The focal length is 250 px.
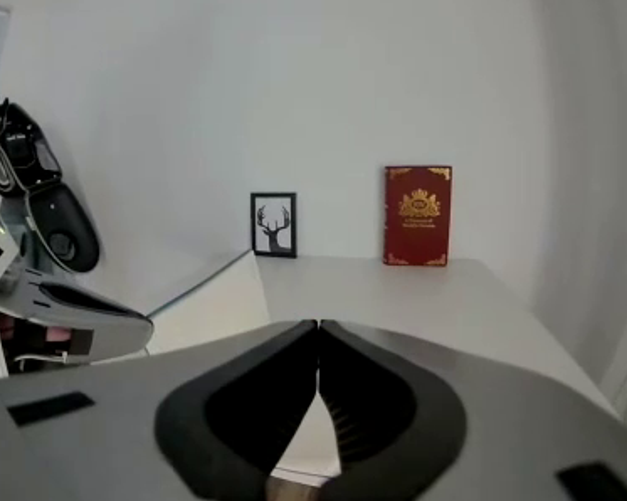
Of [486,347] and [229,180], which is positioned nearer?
[486,347]

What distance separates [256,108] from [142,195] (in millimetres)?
607

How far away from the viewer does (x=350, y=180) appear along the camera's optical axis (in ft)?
2.272

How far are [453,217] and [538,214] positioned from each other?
0.267 metres

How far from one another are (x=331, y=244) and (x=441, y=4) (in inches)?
31.27

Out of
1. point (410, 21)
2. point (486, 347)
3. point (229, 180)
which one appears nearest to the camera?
point (486, 347)

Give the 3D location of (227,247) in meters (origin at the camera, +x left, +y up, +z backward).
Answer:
(0.296, 0.003, -0.863)

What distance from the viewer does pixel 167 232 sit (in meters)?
0.918

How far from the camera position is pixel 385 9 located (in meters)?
0.506

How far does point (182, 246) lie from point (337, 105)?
74.6 cm

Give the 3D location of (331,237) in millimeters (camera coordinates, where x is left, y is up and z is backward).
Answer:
(-55, 37, -758)

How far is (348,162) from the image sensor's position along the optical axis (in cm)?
67.8

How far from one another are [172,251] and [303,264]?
56.0 cm

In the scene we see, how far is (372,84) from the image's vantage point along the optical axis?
59.3cm

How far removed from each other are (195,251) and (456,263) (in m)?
0.866

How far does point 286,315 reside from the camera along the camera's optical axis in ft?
1.589

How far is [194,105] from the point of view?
2.423ft

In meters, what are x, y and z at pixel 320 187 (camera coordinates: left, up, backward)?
(-0.019, 0.182, -0.721)

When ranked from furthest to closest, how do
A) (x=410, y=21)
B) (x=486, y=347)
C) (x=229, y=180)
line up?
(x=229, y=180), (x=410, y=21), (x=486, y=347)

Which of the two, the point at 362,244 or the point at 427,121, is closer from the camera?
the point at 427,121

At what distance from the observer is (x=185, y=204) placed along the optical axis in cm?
85.9

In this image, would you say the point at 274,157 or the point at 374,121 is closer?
the point at 374,121

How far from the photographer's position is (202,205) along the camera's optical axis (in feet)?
2.763
